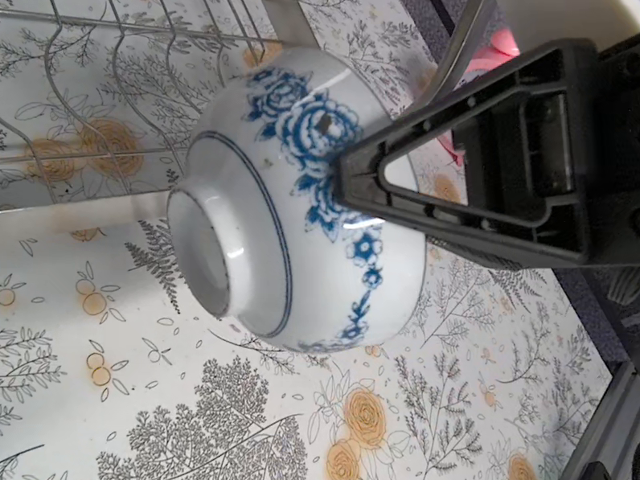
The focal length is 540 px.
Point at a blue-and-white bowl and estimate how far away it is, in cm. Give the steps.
Pixel: (261, 273)
Edges: (249, 74), (330, 351)
Size in pixels = √((330 - 249)² + (351 - 74)²) = 289 px
Actual size ≈ 9.5 cm
Depth = focal length · actual size / size in pixels = 540 · 9.5 / 289 = 17.8 cm
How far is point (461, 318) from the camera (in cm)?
49.9
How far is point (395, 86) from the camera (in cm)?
59.6
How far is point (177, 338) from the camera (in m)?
0.314
